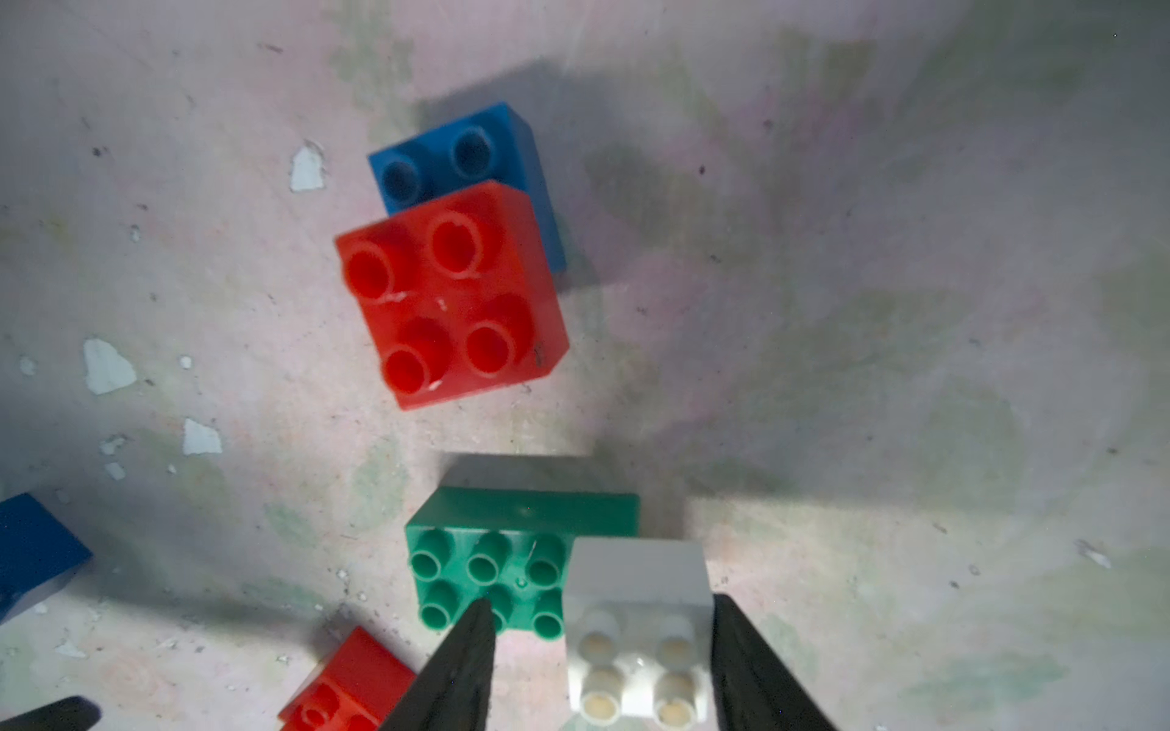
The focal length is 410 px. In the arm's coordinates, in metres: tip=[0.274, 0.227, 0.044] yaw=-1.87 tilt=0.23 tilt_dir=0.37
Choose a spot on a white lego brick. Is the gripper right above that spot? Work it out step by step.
White lego brick: pixel (635, 600)
Where the gripper would land: (591, 608)
Error right in the picture ≈ 0.010 m
Error up in the picture ≈ 0.011 m
Picture right, in the arm's axes = (cos(yaw), sin(yaw)) = (cos(-1.87), sin(-1.87)) = (-0.295, -0.956)
Picture up, in the arm's axes = (-sin(yaw), cos(yaw)) = (0.956, -0.295)
Move = error right × picture right + error up × picture up = 0.010 × (-0.295, -0.956) + 0.011 × (0.956, -0.295) = (0.008, -0.013) m
Goal = tip + move = (0.274, 0.227) + (0.008, -0.013) = (0.282, 0.214) m
Length of the move = √(0.008² + (-0.013)²) = 0.015 m
Lined up (within 0.02 m)? 0.015 < 0.02, so yes
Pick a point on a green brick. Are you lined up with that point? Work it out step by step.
Green brick: pixel (489, 541)
Where the gripper would land: (591, 608)
Error right in the picture ≈ -0.028 m
Error up in the picture ≈ 0.006 m
Picture right, in the arm's axes = (cos(yaw), sin(yaw)) = (cos(-1.87), sin(-1.87)) = (-0.295, -0.956)
Picture up, in the arm's axes = (-sin(yaw), cos(yaw)) = (0.956, -0.295)
Move = error right × picture right + error up × picture up = -0.028 × (-0.295, -0.956) + 0.006 × (0.956, -0.295) = (0.014, 0.025) m
Goal = tip + move = (0.274, 0.227) + (0.014, 0.025) = (0.288, 0.252) m
Length of the move = √(0.014² + 0.025²) = 0.029 m
Lined up (within 0.02 m)? 0.029 ≥ 0.02, so no
